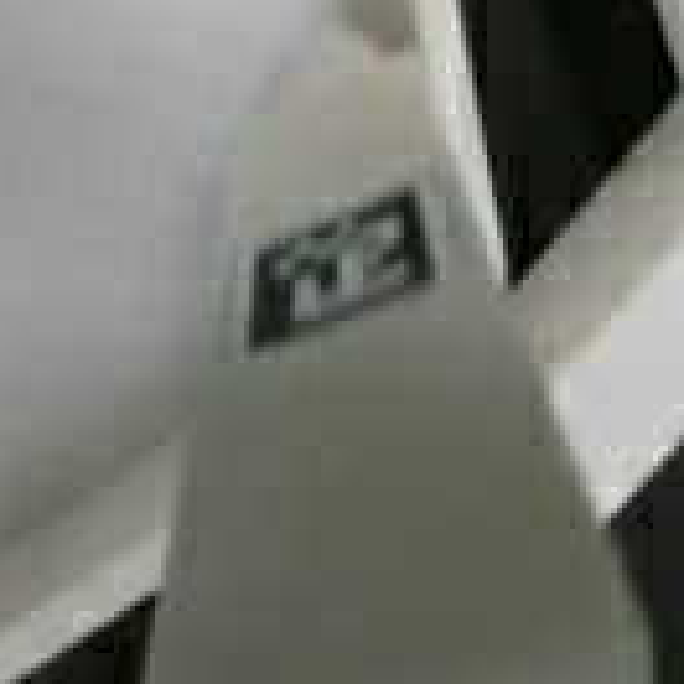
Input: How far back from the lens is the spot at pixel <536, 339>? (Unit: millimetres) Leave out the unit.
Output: 162
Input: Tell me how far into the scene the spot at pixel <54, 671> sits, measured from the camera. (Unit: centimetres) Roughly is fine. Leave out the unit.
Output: 19
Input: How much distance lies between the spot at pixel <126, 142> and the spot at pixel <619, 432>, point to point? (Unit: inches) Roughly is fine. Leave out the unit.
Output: 4
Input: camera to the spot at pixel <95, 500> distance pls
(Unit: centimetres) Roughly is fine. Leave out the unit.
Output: 18
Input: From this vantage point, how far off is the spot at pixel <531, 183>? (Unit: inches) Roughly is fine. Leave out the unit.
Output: 7
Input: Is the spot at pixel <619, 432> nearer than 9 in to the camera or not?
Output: yes
